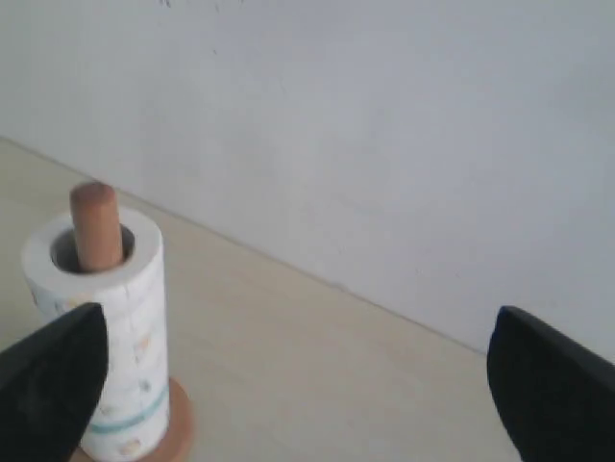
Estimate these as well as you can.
point (329, 223) depth (from camera):
60.7 cm
camera depth of point (227, 225):
69.5 cm
point (209, 398) or point (231, 313) nearer camera:
Point (209, 398)
Distance (point (368, 121), point (282, 443)):
34.8 cm
point (465, 301) or point (282, 443) farther away:
Point (465, 301)
lens-to-point (368, 121) distance:
50.0 cm
